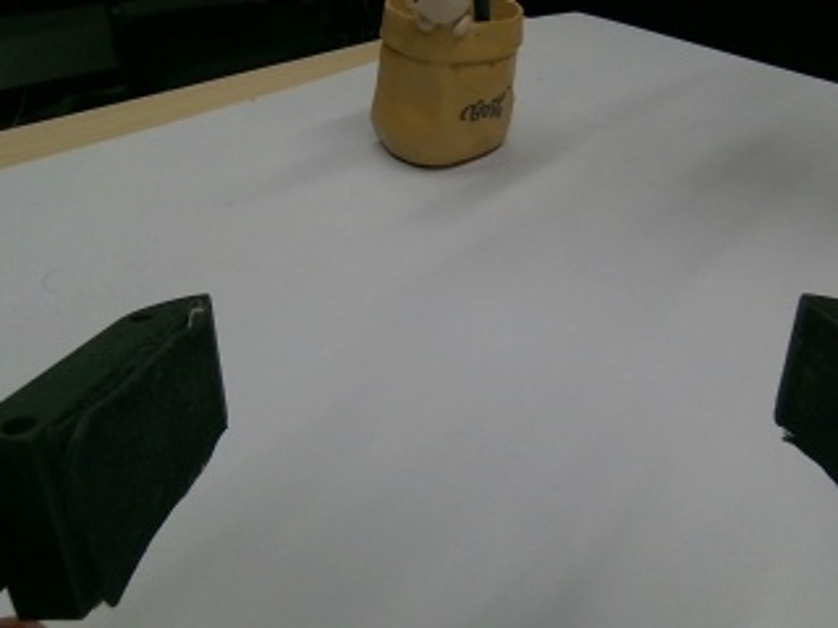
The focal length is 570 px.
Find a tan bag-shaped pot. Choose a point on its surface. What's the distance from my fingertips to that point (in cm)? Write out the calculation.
Where the fingertips would meet: at (511, 324), depth: about 11.2 cm
Tan bag-shaped pot: at (449, 82), depth: about 29.5 cm
Ahead = object depth - fingertip depth = 29.5 - 11.2 = 18.3 cm
Right of the fingertips: about -1.6 cm
Down from the fingertips: about -12.3 cm
Total distance = sqrt(ahead^2 + right^2 + down^2) = sqrt(18.3^2 + (-1.6)^2 + (-12.3)^2) = 22.1 cm
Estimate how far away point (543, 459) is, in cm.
18.6
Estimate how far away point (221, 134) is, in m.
0.343
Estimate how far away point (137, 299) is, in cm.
23.0
